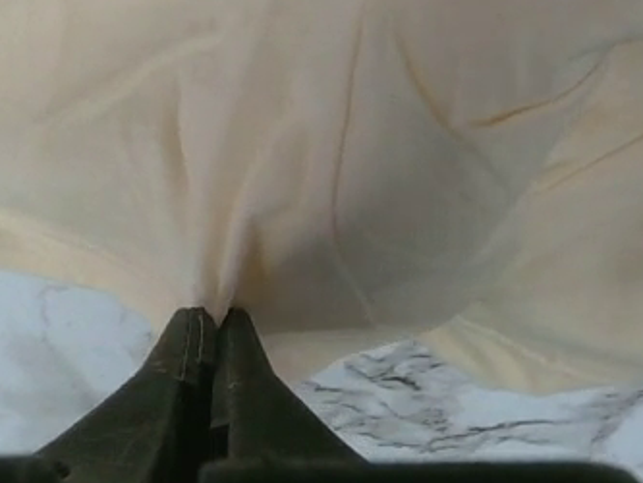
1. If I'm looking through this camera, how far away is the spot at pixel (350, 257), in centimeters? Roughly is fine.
17
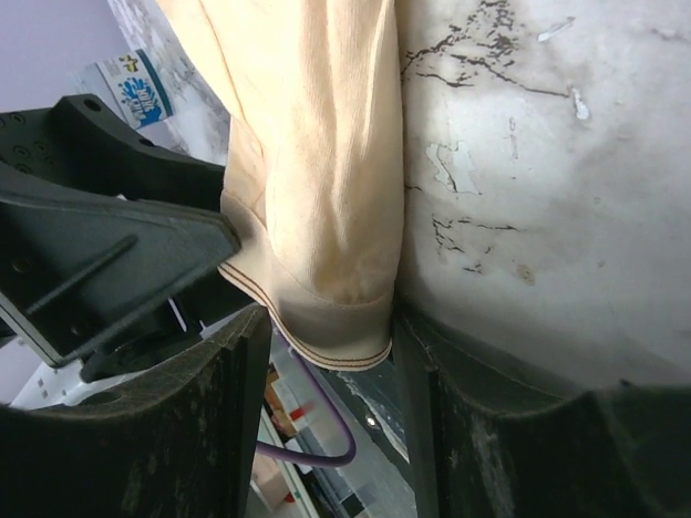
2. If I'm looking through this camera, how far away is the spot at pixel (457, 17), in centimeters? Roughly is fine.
7
